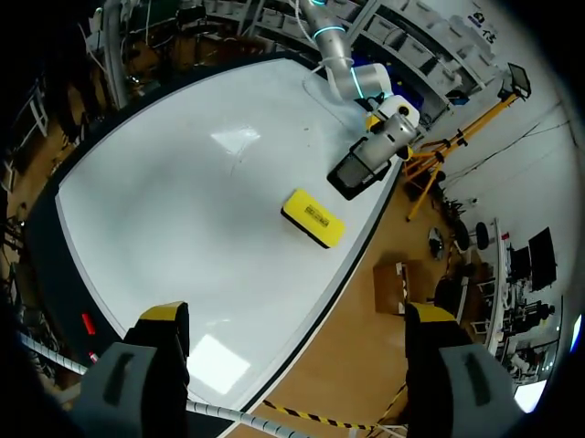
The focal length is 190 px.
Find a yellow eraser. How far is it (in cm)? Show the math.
Pixel: (302, 209)
Endpoints: (288, 198), (339, 240)
Span in pixels = sqrt((339 - 288)**2 + (240 - 198)**2) = 66 px
Real span ~ 11.1 cm
Distance = focal length * real span / span in pixels = 190 * 11.1 / 66 = 32.0 cm
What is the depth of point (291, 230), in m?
0.326
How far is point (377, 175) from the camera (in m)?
0.324
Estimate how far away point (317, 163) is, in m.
0.398
